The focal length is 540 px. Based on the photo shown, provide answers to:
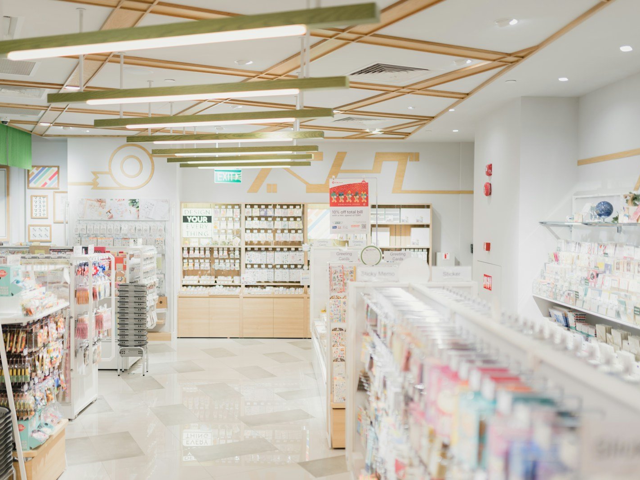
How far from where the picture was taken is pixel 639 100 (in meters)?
5.41

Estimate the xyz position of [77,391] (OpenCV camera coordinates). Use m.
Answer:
(-2.61, 1.62, 5.78)

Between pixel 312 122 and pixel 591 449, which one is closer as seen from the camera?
pixel 591 449

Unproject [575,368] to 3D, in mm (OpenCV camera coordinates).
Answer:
(672, 338, 1433)

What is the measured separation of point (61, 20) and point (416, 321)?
11.8 feet

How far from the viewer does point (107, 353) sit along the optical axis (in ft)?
24.8

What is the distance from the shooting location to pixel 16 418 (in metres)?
3.98

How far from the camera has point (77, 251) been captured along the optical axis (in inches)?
261

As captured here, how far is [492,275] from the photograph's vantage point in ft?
23.8

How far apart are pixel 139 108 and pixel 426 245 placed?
572 centimetres

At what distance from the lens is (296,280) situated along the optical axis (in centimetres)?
1025

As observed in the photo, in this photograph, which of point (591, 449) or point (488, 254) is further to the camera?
point (488, 254)

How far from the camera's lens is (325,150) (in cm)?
1040

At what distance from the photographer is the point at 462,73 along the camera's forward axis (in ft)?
18.5

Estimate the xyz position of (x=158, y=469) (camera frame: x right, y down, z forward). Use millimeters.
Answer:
(-1349, 1925, 4511)

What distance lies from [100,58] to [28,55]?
7.17ft

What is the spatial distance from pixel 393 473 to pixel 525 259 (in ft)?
15.4

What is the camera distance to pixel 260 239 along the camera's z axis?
10.3 meters

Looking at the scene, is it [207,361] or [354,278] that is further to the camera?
[207,361]

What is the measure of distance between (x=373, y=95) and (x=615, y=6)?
10.7 feet

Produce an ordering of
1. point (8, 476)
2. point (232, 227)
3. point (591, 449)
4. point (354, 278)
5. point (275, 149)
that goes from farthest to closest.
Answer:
point (232, 227) → point (275, 149) → point (354, 278) → point (8, 476) → point (591, 449)

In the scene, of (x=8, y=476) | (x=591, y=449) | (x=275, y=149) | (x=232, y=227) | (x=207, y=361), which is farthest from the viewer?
(x=232, y=227)

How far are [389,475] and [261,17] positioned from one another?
2.17 meters
